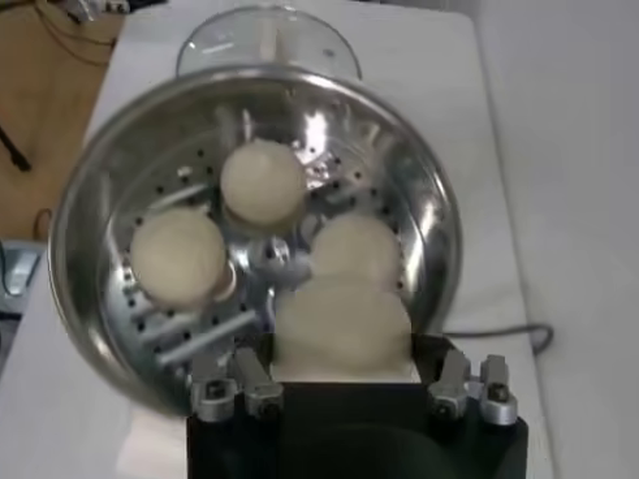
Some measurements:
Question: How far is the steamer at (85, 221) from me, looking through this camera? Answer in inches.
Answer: About 13 inches.

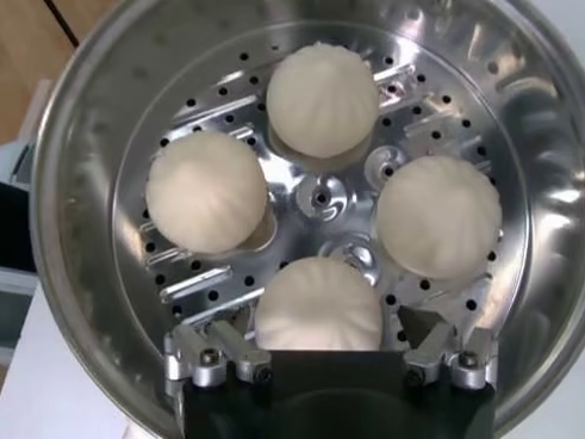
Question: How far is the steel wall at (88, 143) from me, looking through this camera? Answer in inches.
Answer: About 9 inches.

